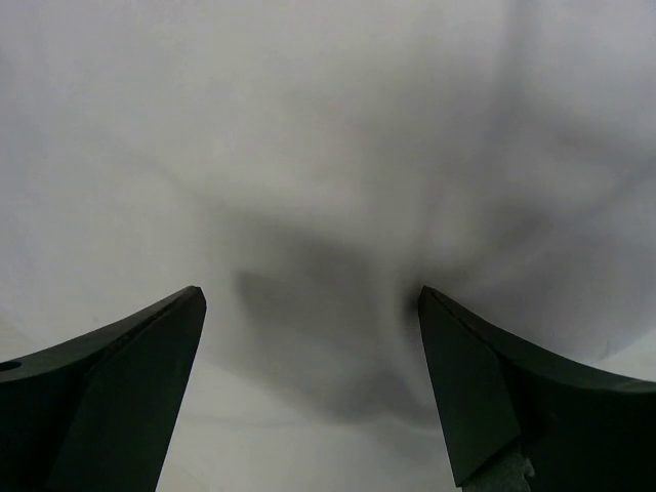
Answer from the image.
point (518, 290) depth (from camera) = 5 inches.
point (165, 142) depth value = 6 inches.
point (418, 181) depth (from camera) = 5 inches.
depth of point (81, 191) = 7 inches.
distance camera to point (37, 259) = 8 inches.
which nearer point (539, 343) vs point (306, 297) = Point (539, 343).
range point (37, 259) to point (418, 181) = 8 inches.
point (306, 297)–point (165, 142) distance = 3 inches.
